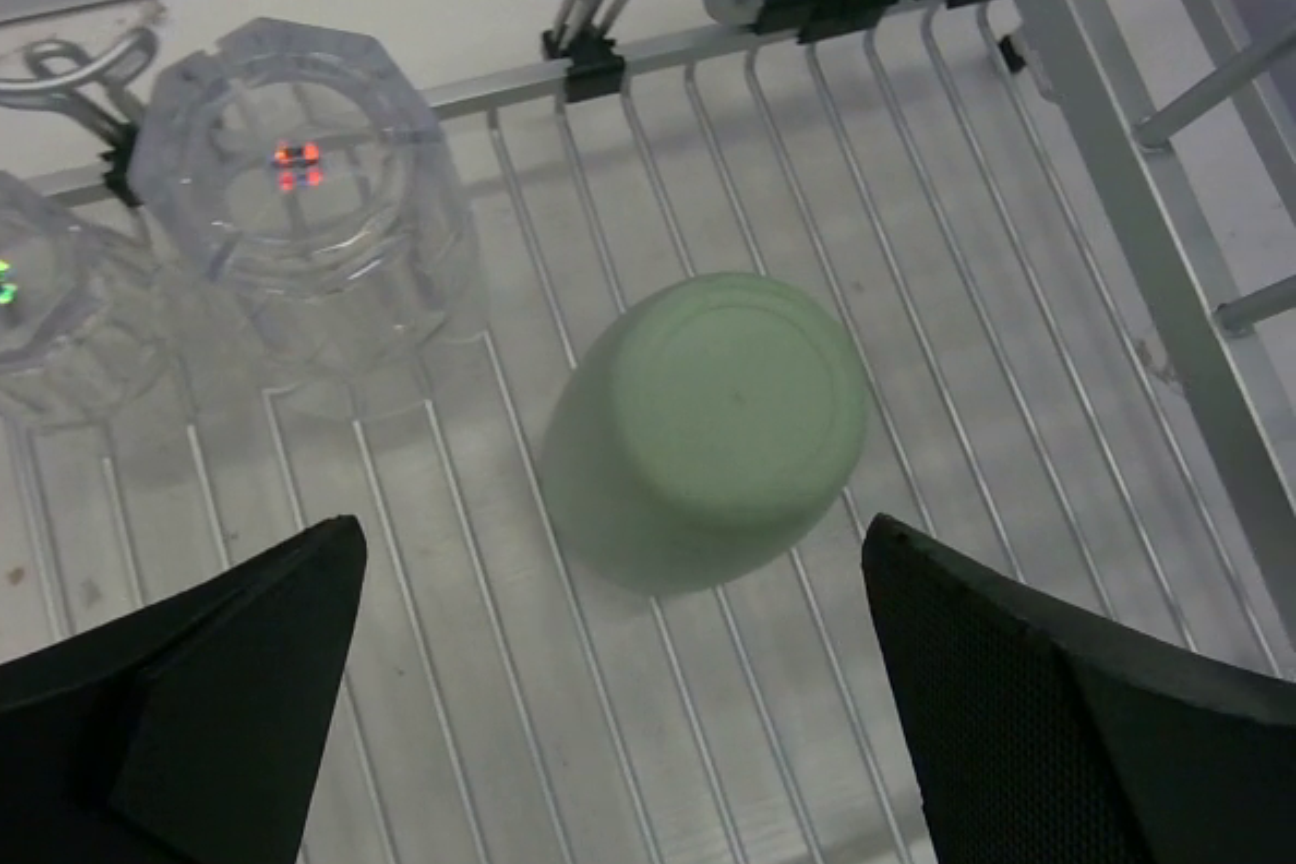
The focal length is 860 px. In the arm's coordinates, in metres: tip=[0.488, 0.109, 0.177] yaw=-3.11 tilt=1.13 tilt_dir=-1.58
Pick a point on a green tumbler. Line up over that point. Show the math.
Green tumbler: at (708, 430)
Going straight down, the gripper lands at: (574, 585)
Offset right in the image ≈ 0.021 m
Offset up in the image ≈ 0.019 m
Image right, in the arm's axes = (cos(yaw), sin(yaw)) = (cos(-3.11), sin(-3.11)) = (-1.000, -0.032)
Image up, in the arm's axes = (-sin(yaw), cos(yaw)) = (0.032, -1.000)
Move = offset right * image right + offset up * image up = 0.021 * (-1.000, -0.032) + 0.019 * (0.032, -1.000) = (-0.020, -0.020) m
New position = tip + move = (0.488, 0.109) + (-0.020, -0.020) = (0.468, 0.089) m
Distance to move = sqrt((-0.020)^2 + (-0.020)^2) = 0.028 m
Lined up to begin with (within 0.02 m)? 0.028 >= 0.02, so no
